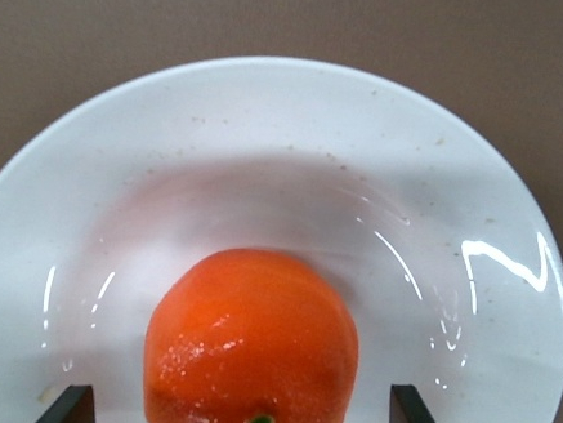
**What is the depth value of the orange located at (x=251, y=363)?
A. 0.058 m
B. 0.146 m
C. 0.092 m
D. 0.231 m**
B

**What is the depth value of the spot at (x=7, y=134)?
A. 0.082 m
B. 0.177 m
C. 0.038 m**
B

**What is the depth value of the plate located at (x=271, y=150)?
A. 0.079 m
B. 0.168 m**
B

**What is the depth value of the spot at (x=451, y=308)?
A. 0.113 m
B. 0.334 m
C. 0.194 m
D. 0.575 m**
C

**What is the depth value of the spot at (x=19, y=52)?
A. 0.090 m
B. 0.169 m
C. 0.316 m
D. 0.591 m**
B

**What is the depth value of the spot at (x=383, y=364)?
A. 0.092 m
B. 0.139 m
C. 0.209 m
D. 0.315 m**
C

